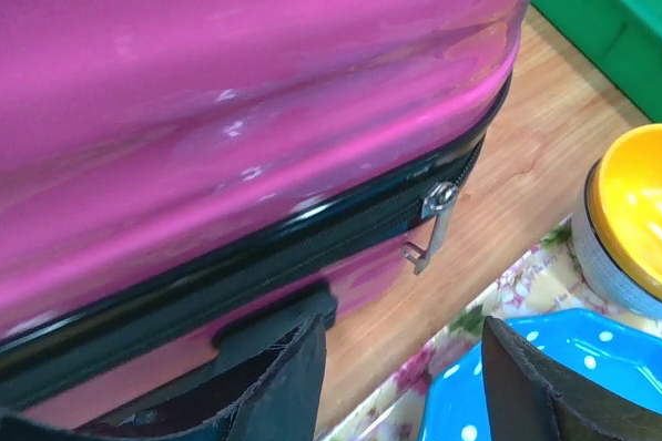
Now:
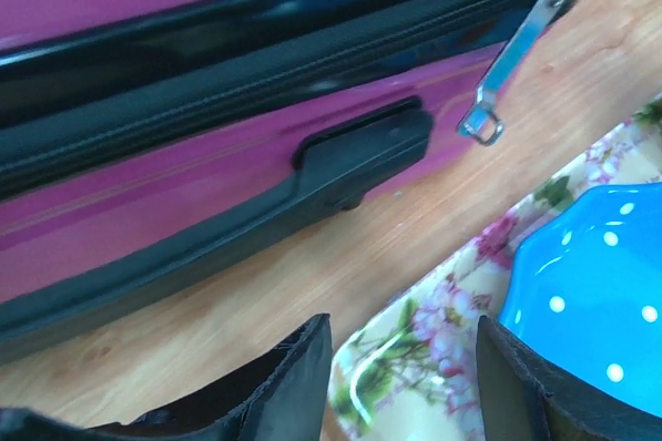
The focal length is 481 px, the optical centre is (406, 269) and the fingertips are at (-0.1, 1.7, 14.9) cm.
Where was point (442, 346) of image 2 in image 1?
out of view
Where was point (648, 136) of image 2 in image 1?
[556, 256]
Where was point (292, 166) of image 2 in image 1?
[213, 346]
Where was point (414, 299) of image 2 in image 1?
[337, 437]
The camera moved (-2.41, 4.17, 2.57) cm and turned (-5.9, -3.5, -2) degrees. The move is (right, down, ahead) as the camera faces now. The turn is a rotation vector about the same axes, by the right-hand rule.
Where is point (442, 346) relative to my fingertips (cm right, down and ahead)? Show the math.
Same point in image 1: out of view, so can't triangulate
Depth ≈ 21.2 cm
Right of the camera = (x − centre x) × depth / focal length = (442 − 406) × 21.2 / 481 = 1.6 cm
Down from the camera = (y − centre y) × depth / focal length = (346 − 269) × 21.2 / 481 = 3.4 cm
From the fingertips = (right, down, depth) − fingertips = (1.6, 3.4, 21.2) − (-0.1, 1.7, 14.9) = (1.7, 1.7, 6.3) cm
If I closed now, would that point be between the fingertips? no
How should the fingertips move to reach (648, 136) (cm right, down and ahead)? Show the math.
Same point in image 1: (556, 256)
Lens distortion: small
Corrected for the turn = (556, 256) rotated by (5.9, 3.5, 2) degrees = (591, 211)
Shift in y = 211 − 136 = 75 px
Pixels from centre = 211 − 269 = -58 px
Depth = (focal length × move down − pixels from centre × move ahead) / shift = (481 × 4.17 − (-58) × 2.57) / 75 = (2005.77 − (-149.06)) / 75 = 2154.83 / 75 = 28.7 cm
Right of the camera = (x − centre x) × depth / focal length = (648 − 406) × 28.7 / 481 = 14.4 cm
Down from the camera = (y − centre y) × depth / focal length = (136 − 269) × 28.7 / 481 = -7.9 cm
From the fingertips = (right, down, depth) − fingertips = (14.4, -7.9, 28.7) − (-0.1, 1.7, 14.9) = (14.5, -9.6, 13.8) cm
If I closed now, would that point be between the fingertips? no
